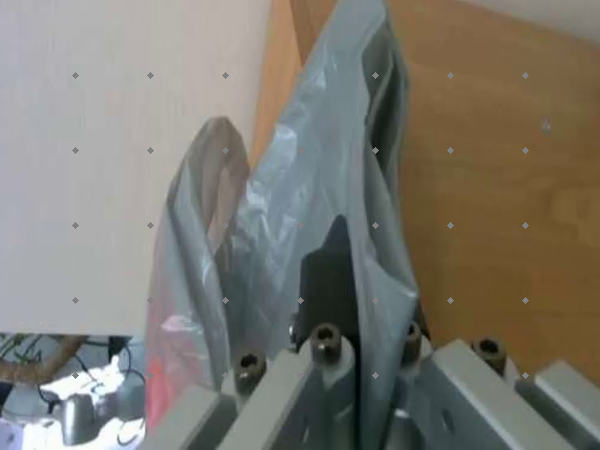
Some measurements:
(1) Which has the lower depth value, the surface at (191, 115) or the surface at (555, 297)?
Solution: The surface at (555, 297)
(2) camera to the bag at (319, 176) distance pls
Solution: Around 144 millimeters
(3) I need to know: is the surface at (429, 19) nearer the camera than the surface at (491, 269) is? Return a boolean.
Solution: False
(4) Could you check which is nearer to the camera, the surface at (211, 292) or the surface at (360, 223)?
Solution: The surface at (360, 223)
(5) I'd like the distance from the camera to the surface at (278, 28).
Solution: Around 304 millimeters
